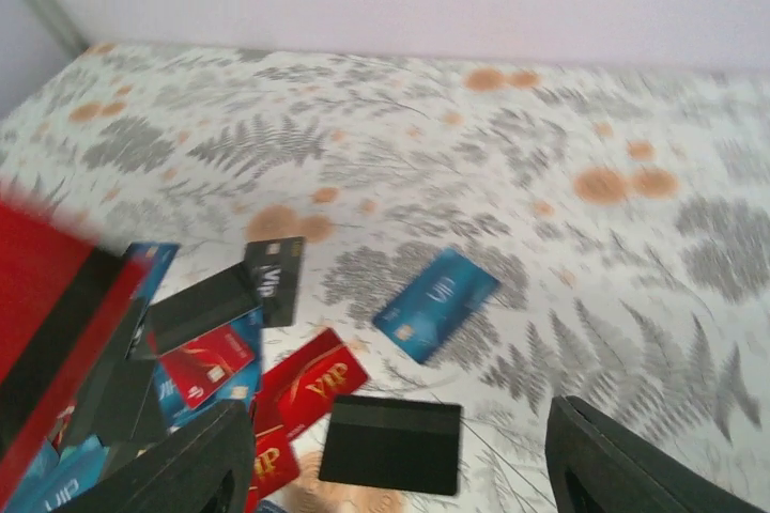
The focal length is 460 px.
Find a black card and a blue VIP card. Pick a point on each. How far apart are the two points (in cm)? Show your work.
Black card: pixel (391, 444), depth ≈ 28.2 cm
Blue VIP card: pixel (451, 288), depth ≈ 33.8 cm
Offset across the image ≈ 10.2 cm
Depth offset = 33.8 - 28.2 = 5.6 cm
Distance = √(offset across the image² + depth offset²) = √(10.2² + 5.6²) = 11.6 cm
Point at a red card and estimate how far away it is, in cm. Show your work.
Location: (212, 357)
Edges: (174, 383), (242, 340)
Apparent size = √((242 - 174)² + (383 - 340)²) = 80 px
True size ≈ 5.5 cm
Depth = focal length × true size / apparent size = 460 × 5.5 / 80 = 31.6 cm
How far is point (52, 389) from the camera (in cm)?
12.8
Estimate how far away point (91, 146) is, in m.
0.531
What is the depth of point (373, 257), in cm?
36.8
